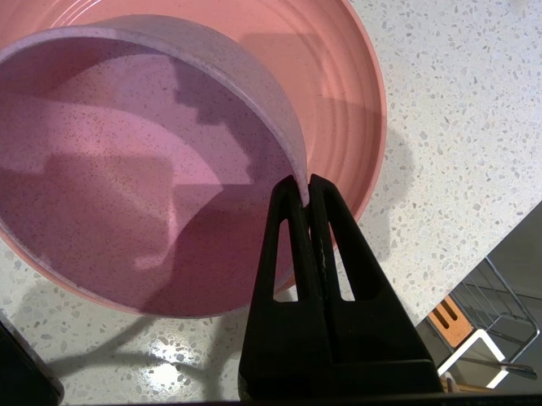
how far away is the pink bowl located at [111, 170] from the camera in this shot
0.177 m, roughly.
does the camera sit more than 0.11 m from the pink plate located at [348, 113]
yes
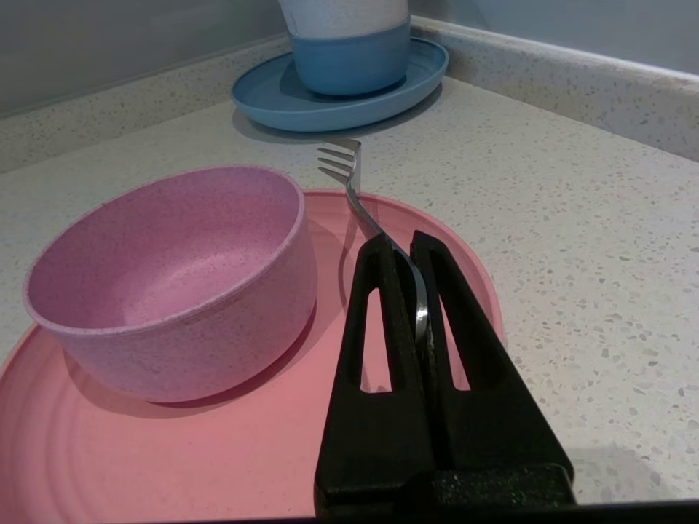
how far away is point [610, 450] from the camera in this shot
0.171 m, roughly.
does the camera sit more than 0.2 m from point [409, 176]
yes
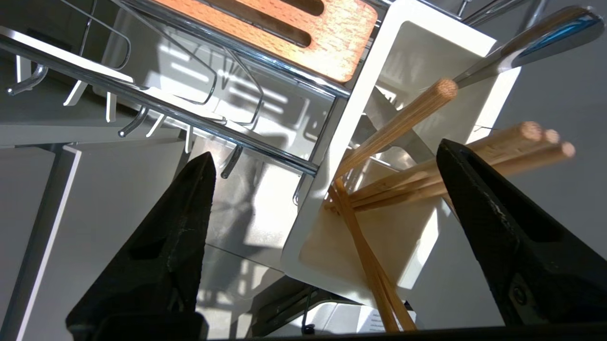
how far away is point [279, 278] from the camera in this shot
0.768 m, roughly.
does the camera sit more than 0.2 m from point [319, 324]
yes
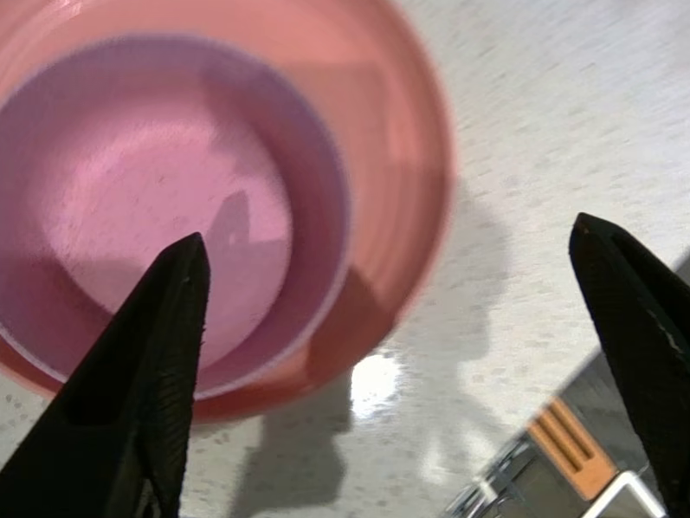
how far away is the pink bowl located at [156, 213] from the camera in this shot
0.226 m, roughly.
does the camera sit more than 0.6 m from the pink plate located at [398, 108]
no
